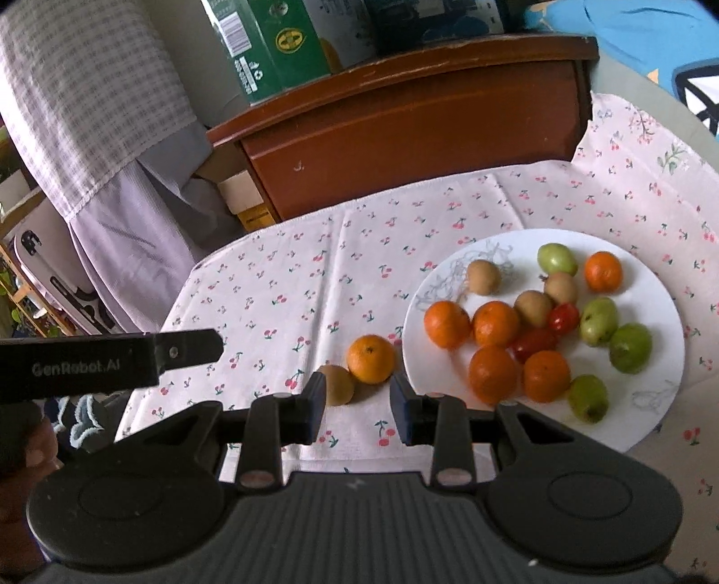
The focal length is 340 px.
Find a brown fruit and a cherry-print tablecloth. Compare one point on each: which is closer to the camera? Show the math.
Brown fruit: pixel (337, 383), depth ≈ 21.8 cm
Cherry-print tablecloth: pixel (288, 288), depth ≈ 34.6 cm
Depths: 21.8 < 34.6
Closer to the camera: brown fruit
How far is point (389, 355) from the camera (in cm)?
21.9
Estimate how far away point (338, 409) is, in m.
0.224
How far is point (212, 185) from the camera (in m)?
0.578
